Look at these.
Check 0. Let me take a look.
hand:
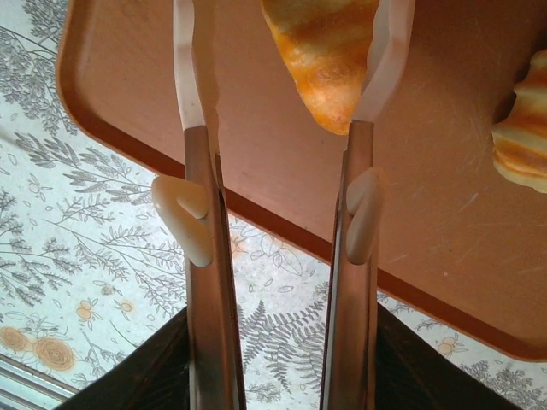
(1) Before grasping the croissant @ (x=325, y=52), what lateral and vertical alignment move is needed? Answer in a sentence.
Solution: Slide 17 mm to the right and 68 mm up.
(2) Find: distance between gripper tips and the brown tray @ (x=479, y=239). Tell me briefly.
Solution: Something like 172 mm.
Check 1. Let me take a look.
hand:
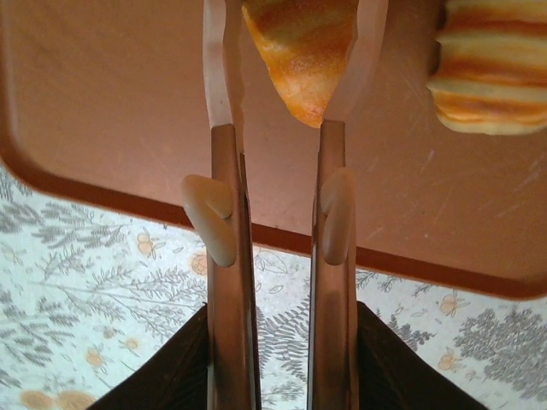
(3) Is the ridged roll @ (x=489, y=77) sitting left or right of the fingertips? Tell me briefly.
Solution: From what I can see, right.
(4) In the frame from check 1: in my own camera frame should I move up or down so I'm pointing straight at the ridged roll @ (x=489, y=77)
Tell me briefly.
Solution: Up, in the camera frame.
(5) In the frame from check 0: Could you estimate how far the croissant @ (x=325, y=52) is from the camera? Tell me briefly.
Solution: 129 mm or so.
